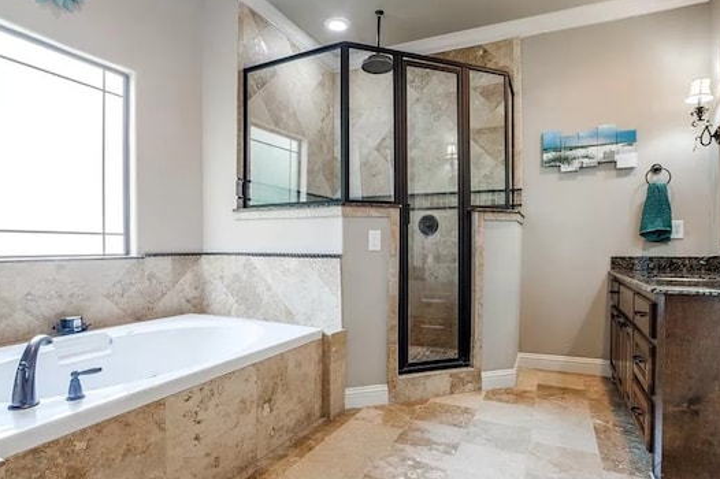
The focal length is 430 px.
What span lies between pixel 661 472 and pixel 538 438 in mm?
532

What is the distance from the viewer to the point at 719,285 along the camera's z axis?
1.95m

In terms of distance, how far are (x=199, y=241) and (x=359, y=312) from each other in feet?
4.23

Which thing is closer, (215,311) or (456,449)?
(456,449)

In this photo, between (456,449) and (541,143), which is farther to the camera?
(541,143)

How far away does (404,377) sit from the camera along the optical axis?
2657mm

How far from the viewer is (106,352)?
217cm

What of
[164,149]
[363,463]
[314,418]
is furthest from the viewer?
[164,149]

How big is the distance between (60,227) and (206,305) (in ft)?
3.29

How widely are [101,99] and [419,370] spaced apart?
2.54m

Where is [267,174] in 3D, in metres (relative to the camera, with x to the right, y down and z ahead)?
(-0.69, -0.49, 3.20)

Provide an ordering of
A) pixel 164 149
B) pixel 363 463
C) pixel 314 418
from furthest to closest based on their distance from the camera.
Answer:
pixel 164 149
pixel 314 418
pixel 363 463

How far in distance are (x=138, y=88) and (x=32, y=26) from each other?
0.59m

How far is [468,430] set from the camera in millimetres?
2256

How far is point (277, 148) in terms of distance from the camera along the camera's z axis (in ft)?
11.1

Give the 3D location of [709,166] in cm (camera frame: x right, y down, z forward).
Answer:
(232, -49, 279)

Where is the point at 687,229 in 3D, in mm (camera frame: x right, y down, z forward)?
(2214, -71, 2858)

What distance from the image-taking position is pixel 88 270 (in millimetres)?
2381

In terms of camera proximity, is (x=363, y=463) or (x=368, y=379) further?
(x=368, y=379)

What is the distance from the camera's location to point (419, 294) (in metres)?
2.85

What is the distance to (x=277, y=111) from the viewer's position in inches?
131

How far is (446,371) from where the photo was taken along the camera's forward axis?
277 cm

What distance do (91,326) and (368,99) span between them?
6.94ft
